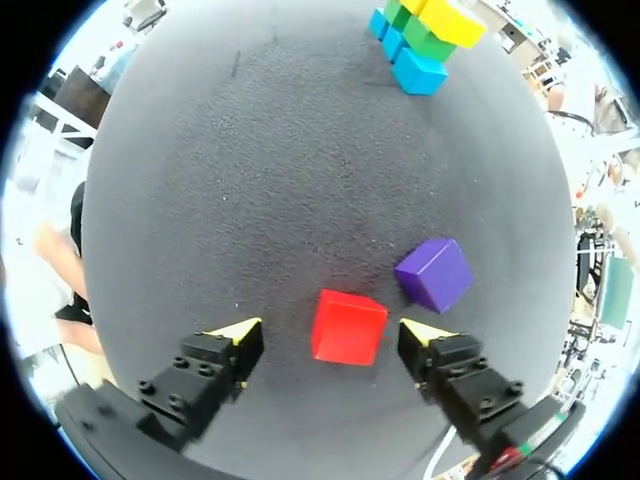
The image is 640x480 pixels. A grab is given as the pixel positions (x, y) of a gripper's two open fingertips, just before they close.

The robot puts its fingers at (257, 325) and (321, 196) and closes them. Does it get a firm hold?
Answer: No

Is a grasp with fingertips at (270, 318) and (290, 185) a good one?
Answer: No

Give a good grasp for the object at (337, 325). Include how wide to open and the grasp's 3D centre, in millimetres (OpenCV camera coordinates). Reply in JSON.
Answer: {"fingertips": [[297, 313], [386, 327]], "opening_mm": 54, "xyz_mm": [8, 44, 114]}

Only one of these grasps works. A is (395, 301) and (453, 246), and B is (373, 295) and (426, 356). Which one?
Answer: A

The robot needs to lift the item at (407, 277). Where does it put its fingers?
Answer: [[417, 227], [433, 315]]

